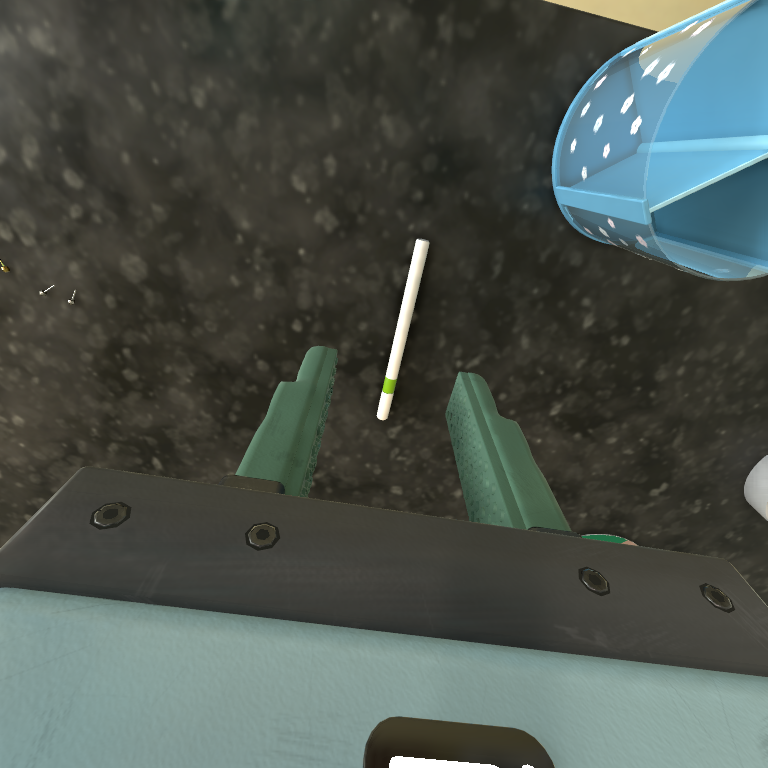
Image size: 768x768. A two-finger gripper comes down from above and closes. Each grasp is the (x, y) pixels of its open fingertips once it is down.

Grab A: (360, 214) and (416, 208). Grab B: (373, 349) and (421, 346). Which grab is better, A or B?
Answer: B

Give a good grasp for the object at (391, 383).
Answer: [[379, 332], [420, 340]]

